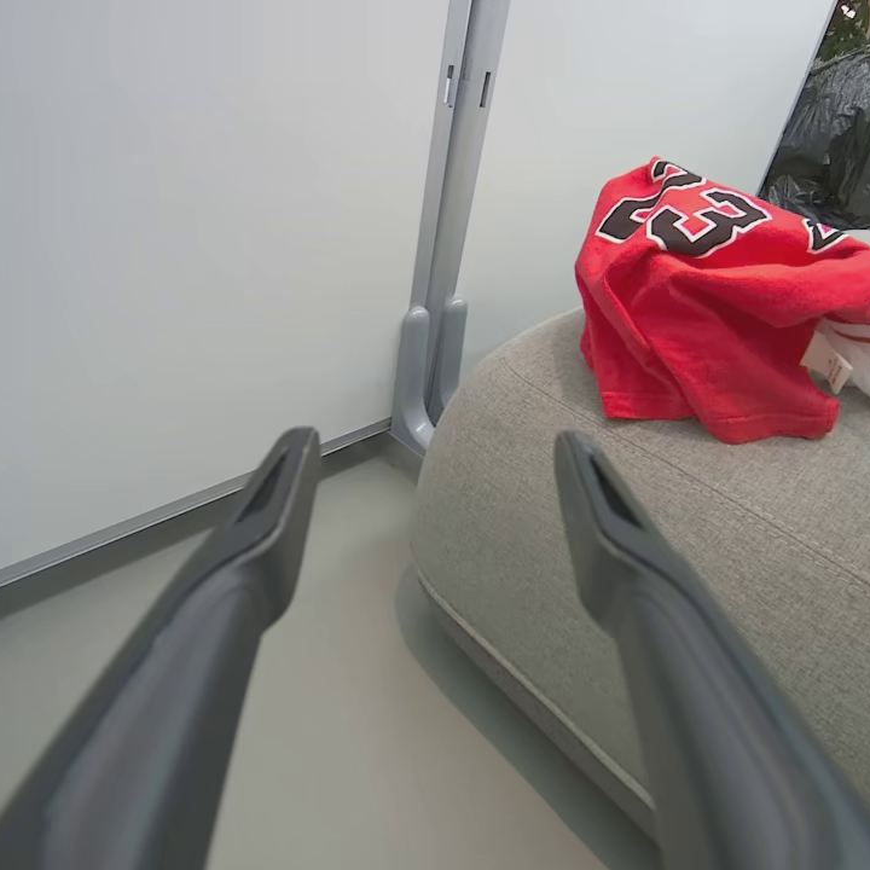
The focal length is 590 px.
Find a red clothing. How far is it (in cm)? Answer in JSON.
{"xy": [715, 276], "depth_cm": 32.1}
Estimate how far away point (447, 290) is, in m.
0.761
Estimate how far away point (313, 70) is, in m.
0.502
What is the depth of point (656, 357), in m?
0.359
